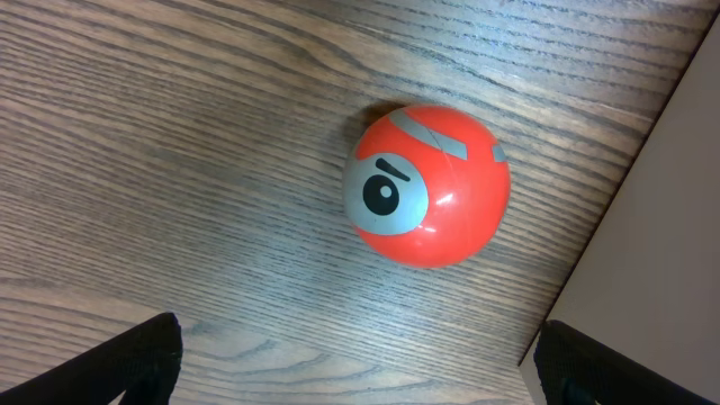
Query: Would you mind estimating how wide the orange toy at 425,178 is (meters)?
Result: 0.053
